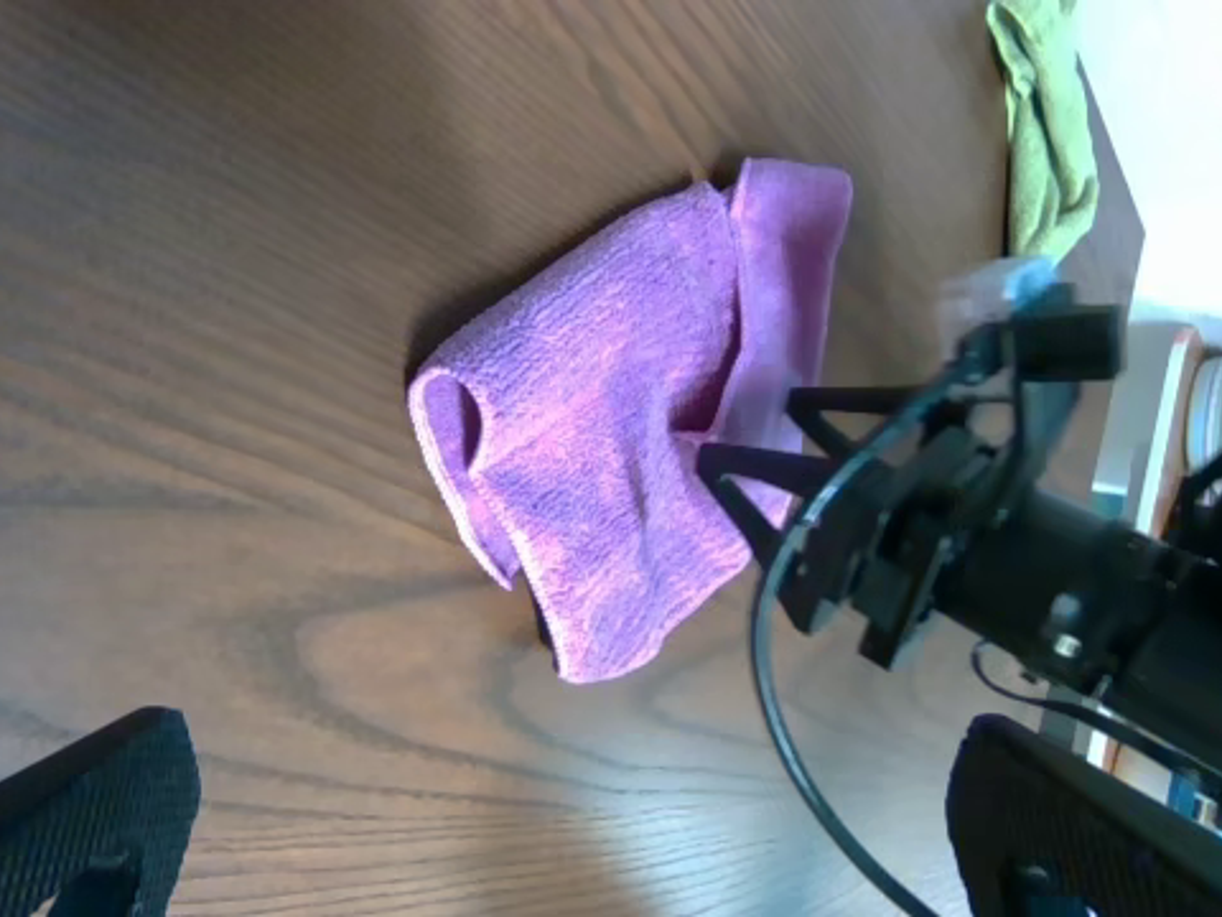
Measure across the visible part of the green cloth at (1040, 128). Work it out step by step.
Physical span: about 6.0 cm
Opposite edges: (1008, 131), (1087, 124)
Span in the image = sqrt((1087 - 1008)^2 + (131 - 124)^2) = 79 px
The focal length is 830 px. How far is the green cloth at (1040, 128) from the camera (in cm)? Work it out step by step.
Distance from the camera = focal length * physical span / span in the image = 830 * 6.0 / 79 = 63.0 cm
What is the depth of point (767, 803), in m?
0.490
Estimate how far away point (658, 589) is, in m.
0.369
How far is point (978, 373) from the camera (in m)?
0.256
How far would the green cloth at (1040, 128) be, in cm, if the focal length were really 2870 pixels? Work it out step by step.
Distance from the camera = focal length * physical span / span in the image = 2870 * 6.0 / 79 = 218.0 cm
